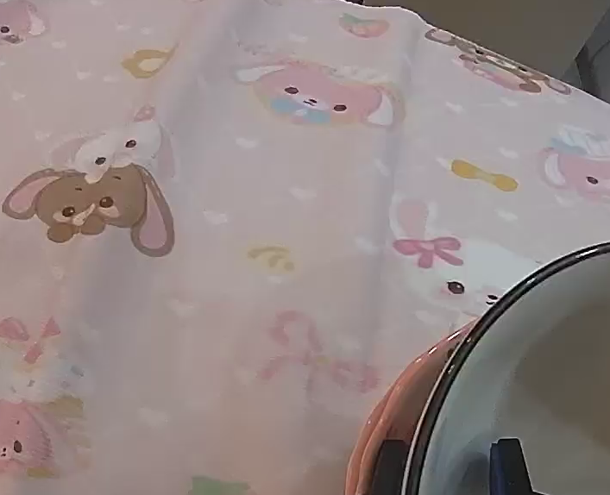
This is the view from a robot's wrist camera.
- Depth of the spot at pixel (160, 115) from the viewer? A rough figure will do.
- About 0.23 m.
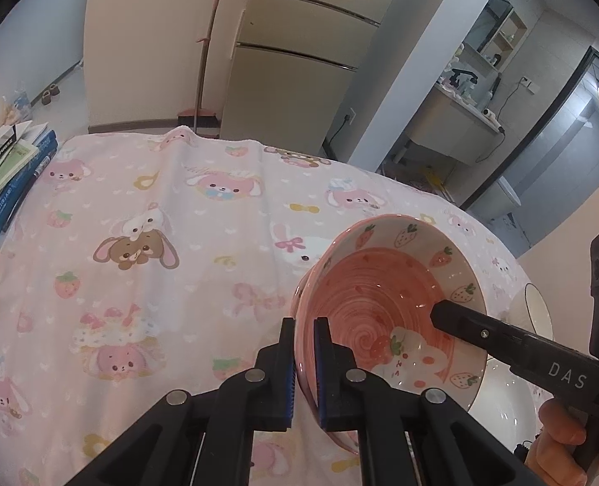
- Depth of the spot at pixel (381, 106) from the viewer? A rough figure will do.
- About 1.18 m.
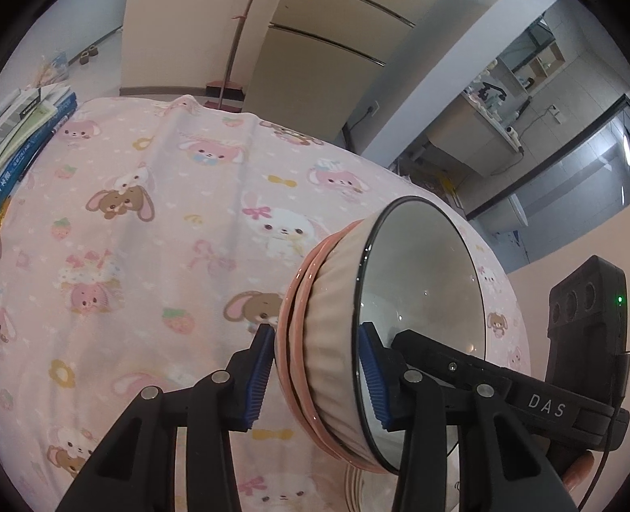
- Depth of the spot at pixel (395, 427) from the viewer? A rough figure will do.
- About 0.06 m.
